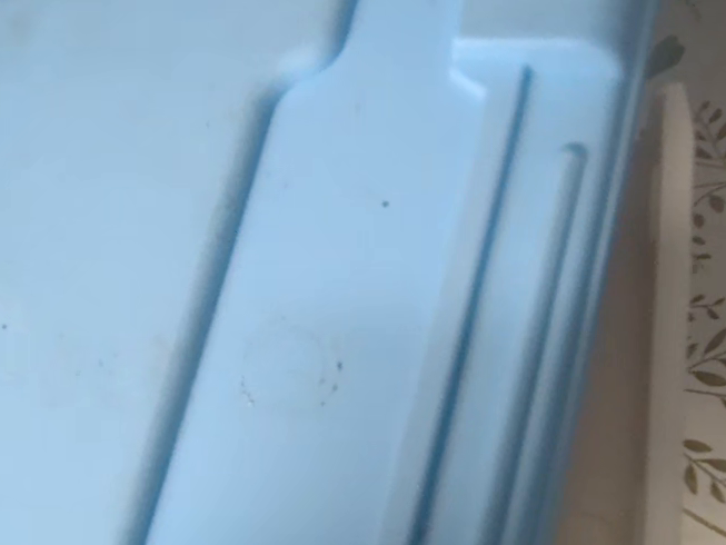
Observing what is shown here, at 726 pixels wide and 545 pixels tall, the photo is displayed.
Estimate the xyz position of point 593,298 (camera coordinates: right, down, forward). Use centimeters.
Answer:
(2.8, 0.4, 10.0)

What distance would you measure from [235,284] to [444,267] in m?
0.033

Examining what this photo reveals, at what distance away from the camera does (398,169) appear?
0.376 ft

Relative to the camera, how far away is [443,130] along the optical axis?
0.115 m

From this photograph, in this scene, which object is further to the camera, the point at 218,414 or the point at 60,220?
the point at 60,220

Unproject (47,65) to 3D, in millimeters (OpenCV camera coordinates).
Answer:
(-61, -36, 146)

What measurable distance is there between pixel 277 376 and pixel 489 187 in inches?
1.50

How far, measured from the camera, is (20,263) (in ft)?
0.428

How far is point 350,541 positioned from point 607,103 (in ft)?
0.207

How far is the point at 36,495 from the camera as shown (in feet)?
0.371

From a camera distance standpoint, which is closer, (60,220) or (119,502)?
(119,502)

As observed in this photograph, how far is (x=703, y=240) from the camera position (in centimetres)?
29.0

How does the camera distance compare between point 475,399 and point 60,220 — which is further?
point 60,220

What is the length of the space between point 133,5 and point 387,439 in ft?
0.304

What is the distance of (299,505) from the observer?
9.9 centimetres

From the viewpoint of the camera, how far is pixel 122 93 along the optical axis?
137 millimetres

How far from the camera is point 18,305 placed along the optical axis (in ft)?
0.418

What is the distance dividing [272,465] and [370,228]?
35 mm

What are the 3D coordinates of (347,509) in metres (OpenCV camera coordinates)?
(-0.002, 0.030, 0.097)

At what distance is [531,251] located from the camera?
0.102 meters

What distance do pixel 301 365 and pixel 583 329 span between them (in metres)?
0.038
